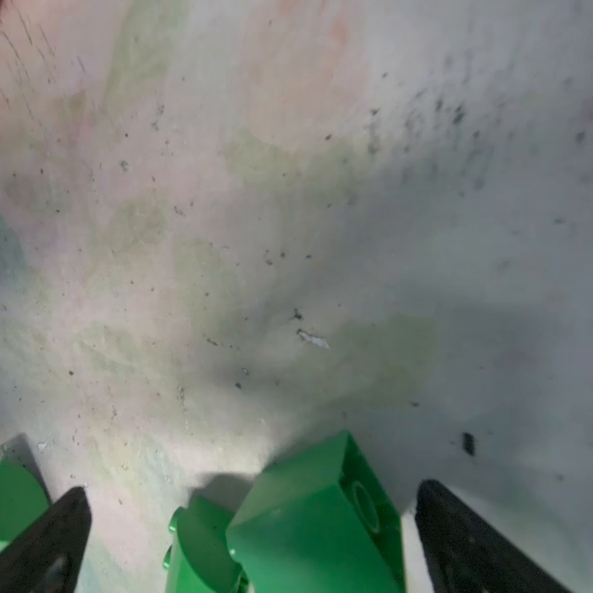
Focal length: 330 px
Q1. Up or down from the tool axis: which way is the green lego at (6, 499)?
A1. Go down.

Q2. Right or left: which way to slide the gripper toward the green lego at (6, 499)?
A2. Left, no doubt.

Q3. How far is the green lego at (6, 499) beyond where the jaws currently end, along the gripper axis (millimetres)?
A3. Roughly 43 millimetres.

